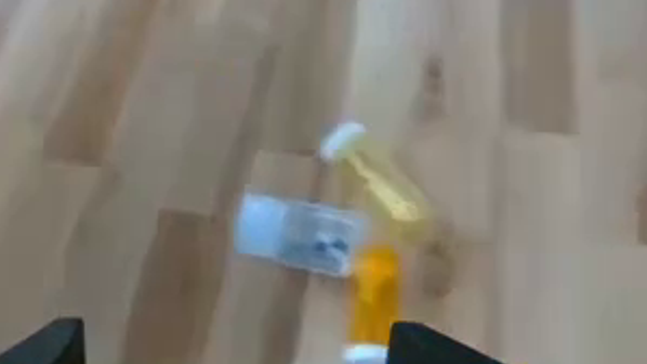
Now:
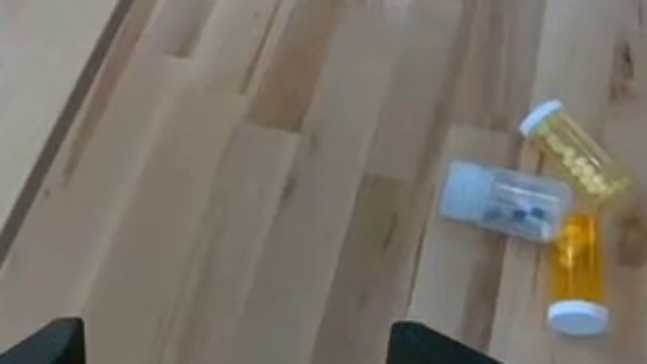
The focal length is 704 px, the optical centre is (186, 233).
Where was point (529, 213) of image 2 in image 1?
[330, 246]
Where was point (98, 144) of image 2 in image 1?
out of view
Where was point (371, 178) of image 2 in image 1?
[169, 214]
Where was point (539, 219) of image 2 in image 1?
[341, 252]
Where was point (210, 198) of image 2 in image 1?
out of view
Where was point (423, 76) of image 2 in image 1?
[229, 98]
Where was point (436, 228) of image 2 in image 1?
[233, 267]
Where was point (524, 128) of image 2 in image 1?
[326, 154]
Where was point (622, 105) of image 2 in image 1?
[429, 123]
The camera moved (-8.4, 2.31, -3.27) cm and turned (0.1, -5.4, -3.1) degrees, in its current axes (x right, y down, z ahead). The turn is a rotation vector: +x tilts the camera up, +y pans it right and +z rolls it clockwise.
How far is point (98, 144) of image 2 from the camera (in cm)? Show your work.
Same point in image 1: out of view, so can't triangulate
Depth by eye ≈ 47.0 cm
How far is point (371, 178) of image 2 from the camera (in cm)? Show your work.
Same point in image 1: (169, 214)
Lens distortion: small
With the camera's turn undone = (169, 214) rotated by (-0.1, 5.4, 3.1) degrees = (236, 216)
Shift in x = 236 - 371 = -135 px
Pixels from centre = 236 - 186 = 50 px
Depth = (focal length × move right - pixels from centre × move ahead) / shift = (704 × (-8.4) - 50 × (-3.27)) / (-135) = (-5913.6 - (-163.5)) / (-135) = -5750.1 / (-135) = 42.6 cm
